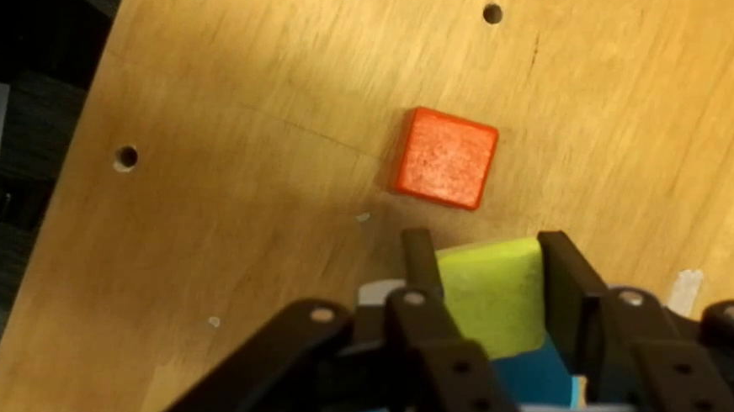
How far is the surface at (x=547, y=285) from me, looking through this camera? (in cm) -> 15.9 cm
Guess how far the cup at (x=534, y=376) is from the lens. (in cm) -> 20.4 cm
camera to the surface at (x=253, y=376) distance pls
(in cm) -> 10.0 cm
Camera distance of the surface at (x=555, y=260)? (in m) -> 0.153 m
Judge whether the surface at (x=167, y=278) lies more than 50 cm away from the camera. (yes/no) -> no
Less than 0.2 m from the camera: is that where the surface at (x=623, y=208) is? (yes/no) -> no
